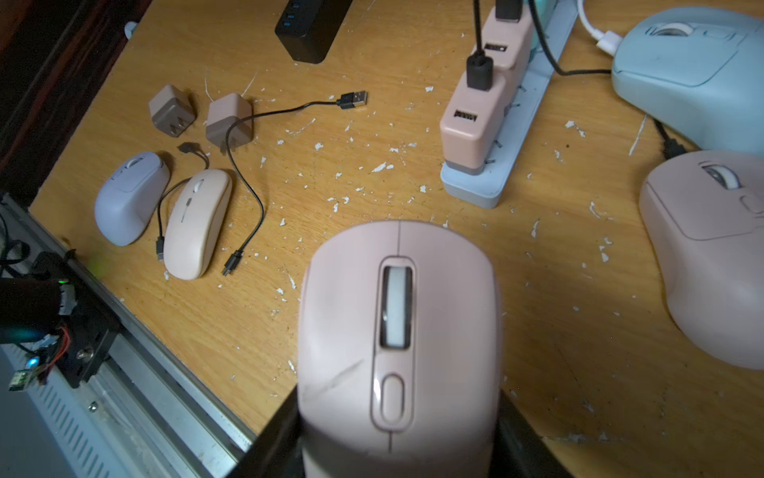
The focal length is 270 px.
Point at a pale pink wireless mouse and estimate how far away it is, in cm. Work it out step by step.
Position in the image: (398, 331)
Opposite edges: (298, 349), (501, 349)
Span in the image = 501 − 298 = 203 px
Real span ≈ 5.3 cm
Distance from the camera = focal length × real span ÷ span in the image = 270 × 5.3 ÷ 203 = 7.0 cm
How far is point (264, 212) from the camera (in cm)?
26.9
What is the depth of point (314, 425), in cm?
6.7
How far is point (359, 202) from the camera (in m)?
0.238
